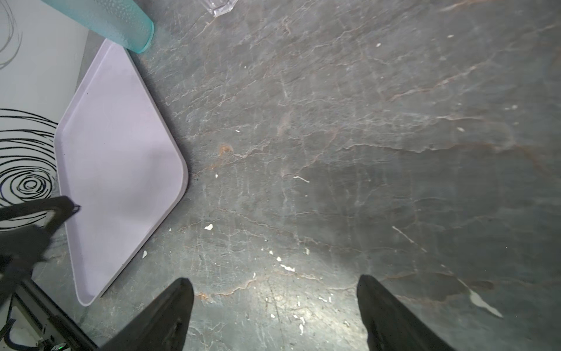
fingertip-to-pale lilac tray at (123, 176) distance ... 31.7 cm
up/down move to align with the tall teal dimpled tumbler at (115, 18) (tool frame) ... 14.9 cm up
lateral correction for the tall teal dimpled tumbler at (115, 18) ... 22.7 cm to the left
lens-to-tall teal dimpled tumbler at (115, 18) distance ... 28.7 cm
